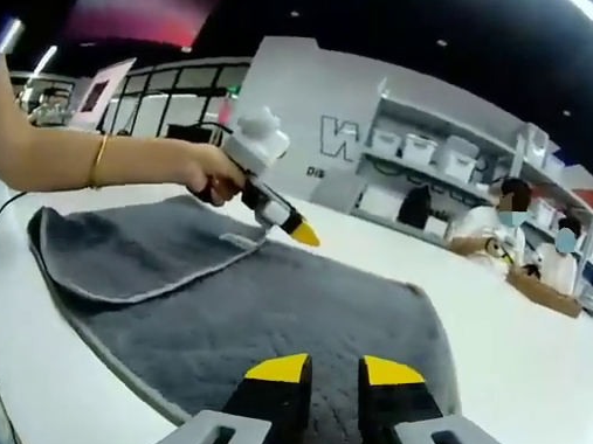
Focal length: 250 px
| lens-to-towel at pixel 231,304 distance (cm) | 20.1 |
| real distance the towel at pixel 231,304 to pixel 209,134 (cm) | 348.1 |
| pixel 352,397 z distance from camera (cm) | 12.2 |
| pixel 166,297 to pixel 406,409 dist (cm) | 18.8 |
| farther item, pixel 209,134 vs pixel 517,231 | pixel 209,134 |
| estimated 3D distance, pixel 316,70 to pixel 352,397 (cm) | 329.8 |
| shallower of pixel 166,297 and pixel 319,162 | pixel 166,297 |
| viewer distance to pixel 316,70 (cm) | 271.5 |
